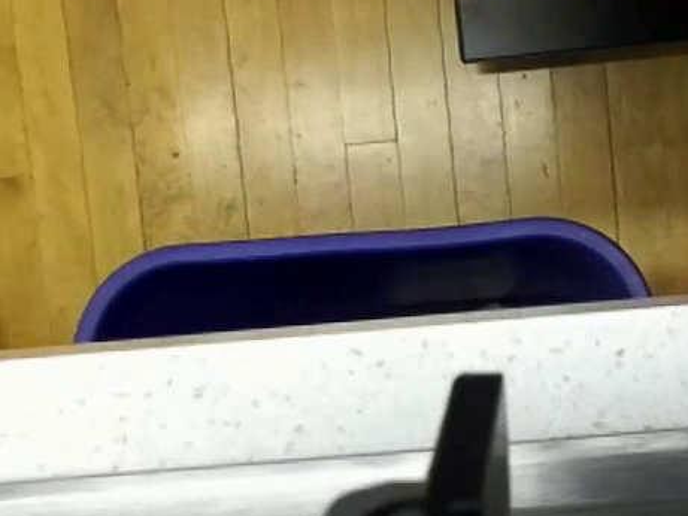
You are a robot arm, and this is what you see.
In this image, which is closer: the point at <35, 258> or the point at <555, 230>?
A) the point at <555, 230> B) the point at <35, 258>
A)
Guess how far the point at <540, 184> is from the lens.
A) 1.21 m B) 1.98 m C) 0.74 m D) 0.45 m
A)
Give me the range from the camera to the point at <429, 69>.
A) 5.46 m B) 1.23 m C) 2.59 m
B)
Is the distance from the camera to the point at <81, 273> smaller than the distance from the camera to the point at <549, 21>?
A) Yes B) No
B)
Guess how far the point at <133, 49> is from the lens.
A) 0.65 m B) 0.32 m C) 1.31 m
C)
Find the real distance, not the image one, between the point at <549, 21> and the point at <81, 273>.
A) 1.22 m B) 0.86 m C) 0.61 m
C)
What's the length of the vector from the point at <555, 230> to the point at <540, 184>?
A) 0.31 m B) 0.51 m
B)
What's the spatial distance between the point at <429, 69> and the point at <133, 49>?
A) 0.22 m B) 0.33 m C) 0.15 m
B)
